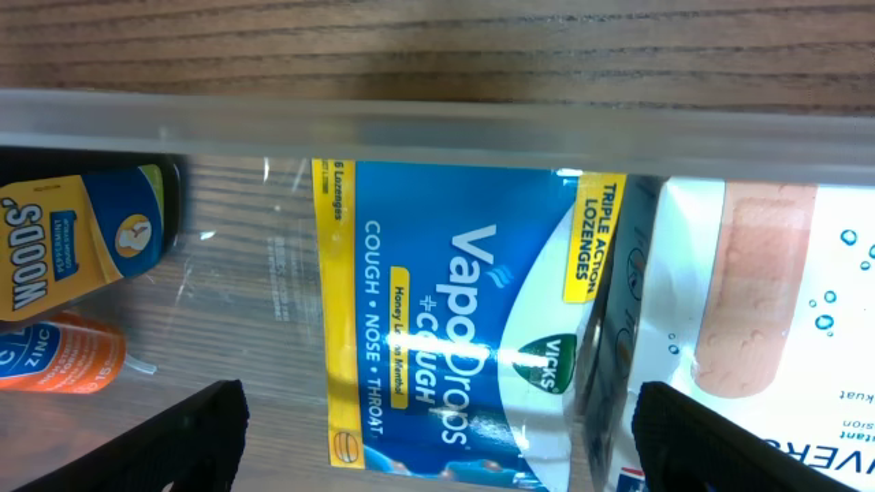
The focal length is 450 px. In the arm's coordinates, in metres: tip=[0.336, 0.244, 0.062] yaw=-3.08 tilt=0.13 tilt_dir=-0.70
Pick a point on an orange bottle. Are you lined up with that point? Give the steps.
Orange bottle: at (62, 356)
Spot straight below the gripper: (444, 329)
Gap right in the image: about -0.134 m
Gap up in the image: about -0.023 m
Image right, in the arm's axes = (cos(yaw), sin(yaw)) = (cos(-3.08), sin(-3.08)) = (-0.998, -0.062)
Image up, in the arm's axes = (-sin(yaw), cos(yaw)) = (0.062, -0.998)
Move = gap right * image right + gap up * image up = -0.134 * (-0.998, -0.062) + (-0.023) * (0.062, -0.998) = (0.132, 0.031) m
New position = tip + move = (0.336, 0.244) + (0.132, 0.031) = (0.468, 0.275) m
Length of the move = sqrt(0.132^2 + 0.031^2) = 0.136 m
Lined up (within 0.02 m)? 0.136 >= 0.02, so no
